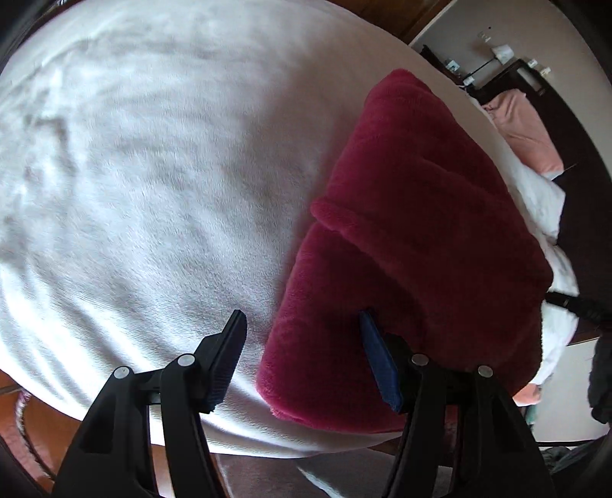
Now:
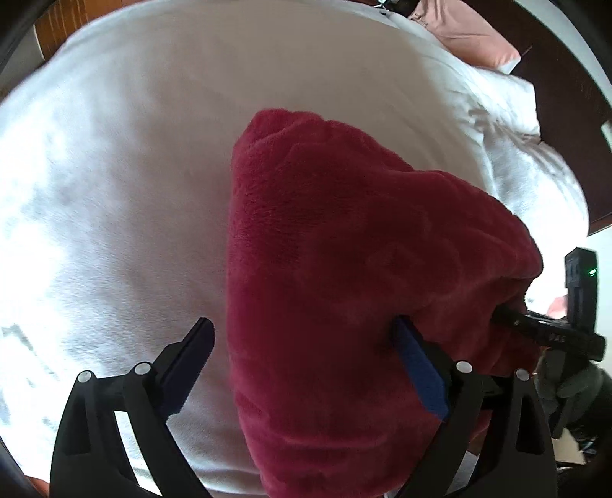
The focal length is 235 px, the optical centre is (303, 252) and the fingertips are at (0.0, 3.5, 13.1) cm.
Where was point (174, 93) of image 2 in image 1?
[323, 52]
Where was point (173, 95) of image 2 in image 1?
[322, 53]
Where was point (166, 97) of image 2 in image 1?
[317, 51]
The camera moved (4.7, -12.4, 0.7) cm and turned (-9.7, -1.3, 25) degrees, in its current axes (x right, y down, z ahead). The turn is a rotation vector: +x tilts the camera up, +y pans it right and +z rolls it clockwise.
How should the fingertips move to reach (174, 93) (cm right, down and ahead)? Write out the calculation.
In image 1: (323, 52)
Lens distortion: too large to triangulate
Depth by eye ~ 16.3 cm
Right of the camera ~ -12.5 cm
Down from the camera ~ -15.4 cm
From the fingertips = (right, down, depth) - fingertips = (-12.5, -15.4, 16.3) - (0.0, 3.5, 13.1) = (-12.5, -18.9, 3.2) cm
Between the fingers? no
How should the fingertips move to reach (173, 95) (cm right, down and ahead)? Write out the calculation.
In image 1: (322, 53)
Lens distortion: too large to triangulate
Depth by eye ~ 16.2 cm
Right of the camera ~ -12.5 cm
Down from the camera ~ -15.1 cm
From the fingertips = (right, down, depth) - fingertips = (-12.5, -15.1, 16.2) - (0.0, 3.5, 13.1) = (-12.5, -18.6, 3.1) cm
Between the fingers? no
